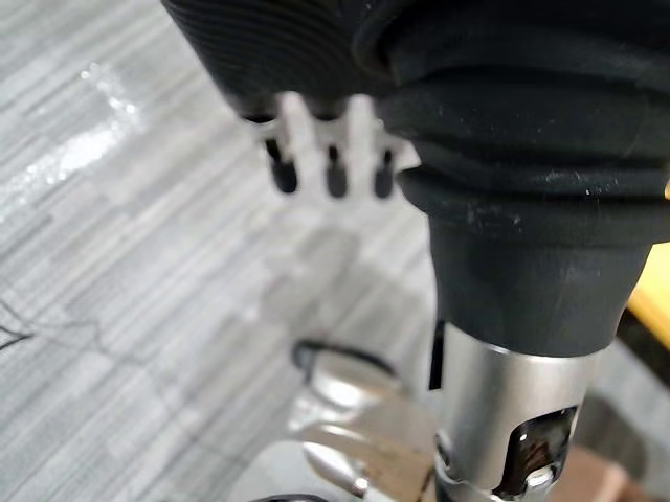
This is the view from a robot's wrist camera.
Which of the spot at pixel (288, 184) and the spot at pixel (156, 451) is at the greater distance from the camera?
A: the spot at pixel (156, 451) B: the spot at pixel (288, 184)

A

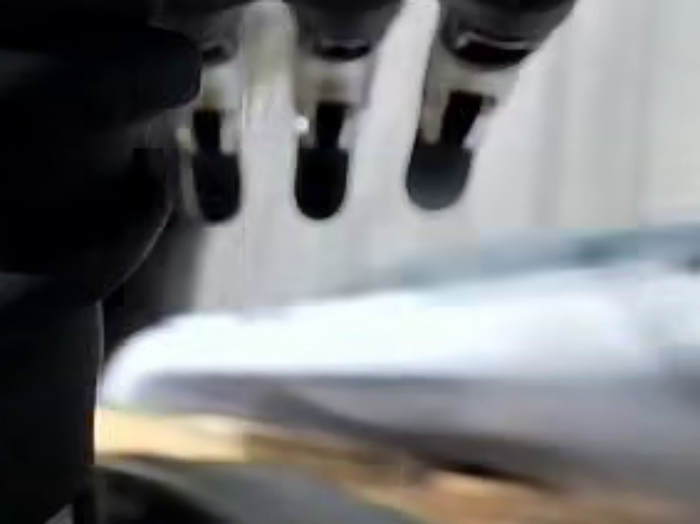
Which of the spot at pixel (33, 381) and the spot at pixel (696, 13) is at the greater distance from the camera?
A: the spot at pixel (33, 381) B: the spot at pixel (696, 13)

B

